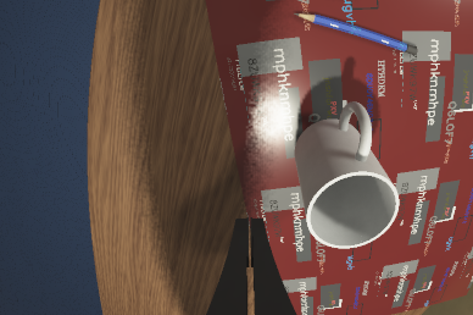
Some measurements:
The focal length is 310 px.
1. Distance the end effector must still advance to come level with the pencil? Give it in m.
about 0.158 m
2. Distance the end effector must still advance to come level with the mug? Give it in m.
about 0.121 m
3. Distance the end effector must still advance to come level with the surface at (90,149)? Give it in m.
about 0.180 m
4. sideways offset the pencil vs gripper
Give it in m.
right 0.108 m
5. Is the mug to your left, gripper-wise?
no
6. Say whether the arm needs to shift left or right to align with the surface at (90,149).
left
